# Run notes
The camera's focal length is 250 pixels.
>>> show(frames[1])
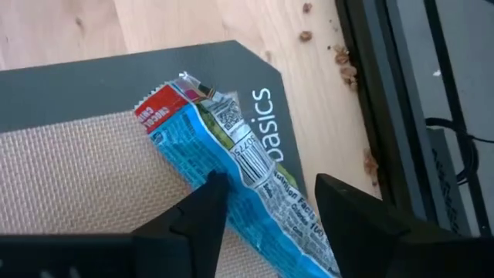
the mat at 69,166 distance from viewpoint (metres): 0.100
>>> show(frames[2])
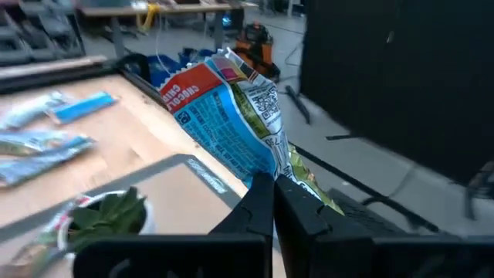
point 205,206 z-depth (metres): 0.338
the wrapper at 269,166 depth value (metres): 0.105
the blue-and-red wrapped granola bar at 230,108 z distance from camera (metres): 0.099
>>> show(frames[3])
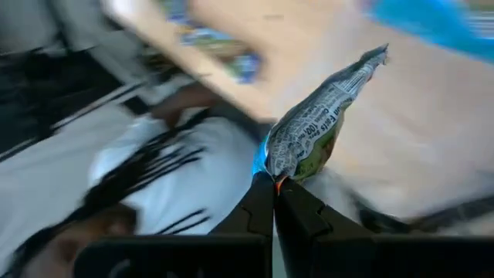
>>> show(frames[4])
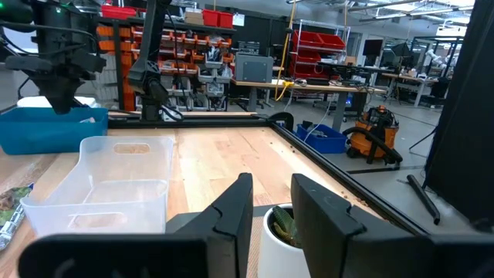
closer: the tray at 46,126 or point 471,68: tray at 46,126
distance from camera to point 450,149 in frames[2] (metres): 1.596
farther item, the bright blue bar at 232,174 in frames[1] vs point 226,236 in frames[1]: point 226,236 in frames[1]
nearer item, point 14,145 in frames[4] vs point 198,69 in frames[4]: point 14,145 in frames[4]
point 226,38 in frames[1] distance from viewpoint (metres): 0.114
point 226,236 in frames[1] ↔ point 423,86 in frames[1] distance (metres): 0.124
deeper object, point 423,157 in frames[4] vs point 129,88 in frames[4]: point 423,157 in frames[4]
